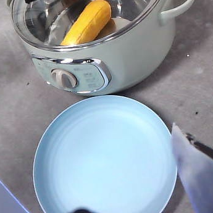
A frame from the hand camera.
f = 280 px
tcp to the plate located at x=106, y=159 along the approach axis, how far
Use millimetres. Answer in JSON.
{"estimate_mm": 214}

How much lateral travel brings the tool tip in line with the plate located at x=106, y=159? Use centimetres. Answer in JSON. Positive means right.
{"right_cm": 4.2}

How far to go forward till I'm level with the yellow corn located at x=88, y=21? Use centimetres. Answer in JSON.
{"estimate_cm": 33.7}

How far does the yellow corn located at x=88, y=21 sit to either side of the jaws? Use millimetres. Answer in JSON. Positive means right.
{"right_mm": 18}

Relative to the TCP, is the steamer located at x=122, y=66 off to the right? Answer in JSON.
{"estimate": true}

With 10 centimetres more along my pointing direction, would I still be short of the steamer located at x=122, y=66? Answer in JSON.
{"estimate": true}

